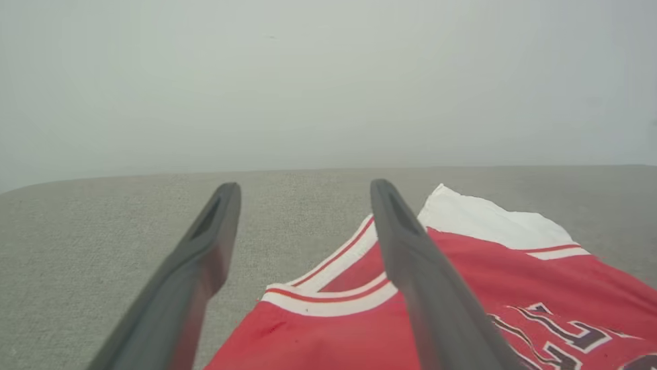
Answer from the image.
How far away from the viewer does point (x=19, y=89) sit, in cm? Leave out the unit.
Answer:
49.8
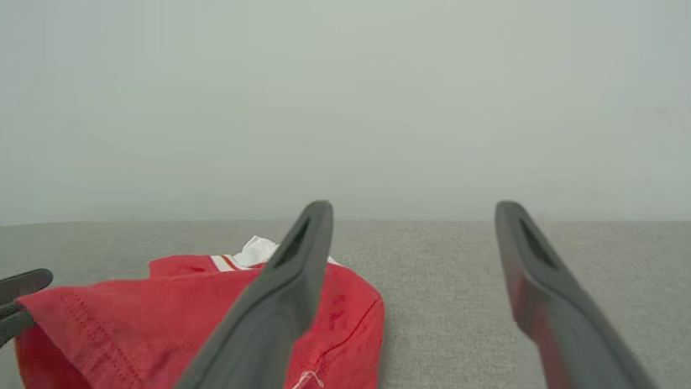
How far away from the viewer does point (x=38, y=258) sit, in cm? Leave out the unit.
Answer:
50.9
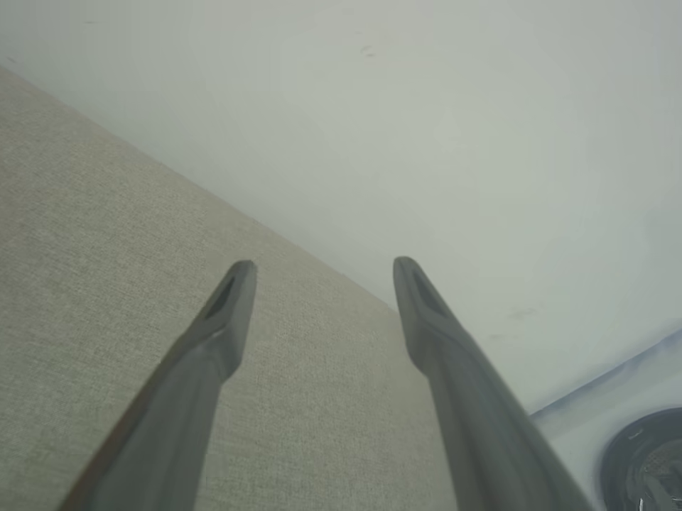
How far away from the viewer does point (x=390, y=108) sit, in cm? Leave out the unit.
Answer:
54.5
